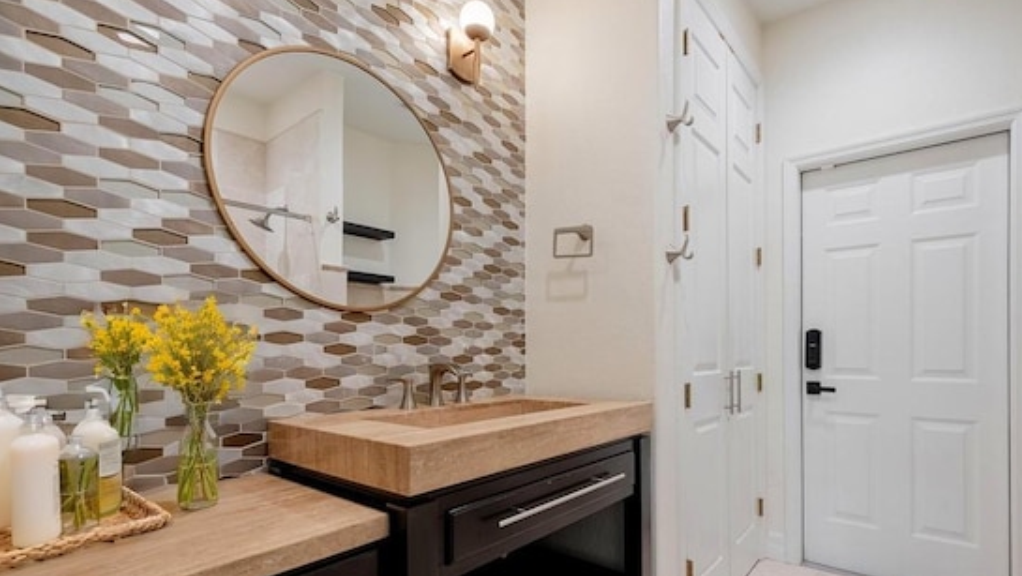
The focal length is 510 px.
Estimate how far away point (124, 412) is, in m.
0.980
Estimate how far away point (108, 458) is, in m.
0.871
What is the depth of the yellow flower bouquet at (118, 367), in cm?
93.8
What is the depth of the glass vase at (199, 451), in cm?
98.1
